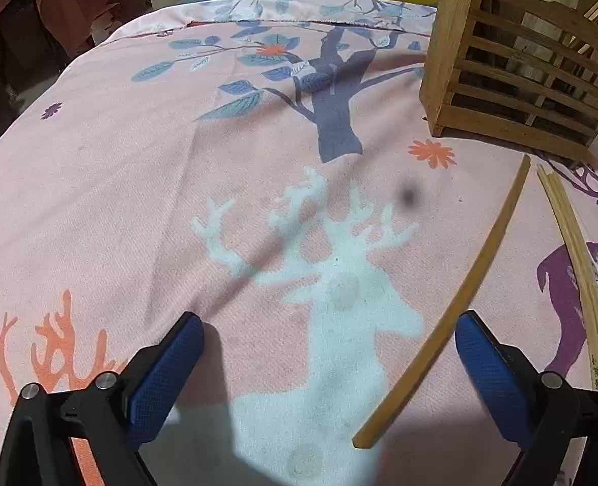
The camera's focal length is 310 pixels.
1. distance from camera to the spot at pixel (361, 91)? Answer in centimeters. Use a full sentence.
The distance from the camera to the spot at pixel (361, 91) is 20.3 centimeters.
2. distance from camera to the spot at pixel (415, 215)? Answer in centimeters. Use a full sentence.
The distance from the camera to the spot at pixel (415, 215) is 14.5 centimeters.
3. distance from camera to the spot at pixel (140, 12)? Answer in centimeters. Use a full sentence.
The distance from the camera to the spot at pixel (140, 12) is 140.4 centimeters.
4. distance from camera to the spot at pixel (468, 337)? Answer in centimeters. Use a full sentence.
The distance from the camera to the spot at pixel (468, 337) is 9.8 centimeters.
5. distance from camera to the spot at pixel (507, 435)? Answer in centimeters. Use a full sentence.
The distance from the camera to the spot at pixel (507, 435) is 6.1 centimeters.
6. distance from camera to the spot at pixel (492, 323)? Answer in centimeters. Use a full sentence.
The distance from the camera to the spot at pixel (492, 323) is 11.4 centimeters.
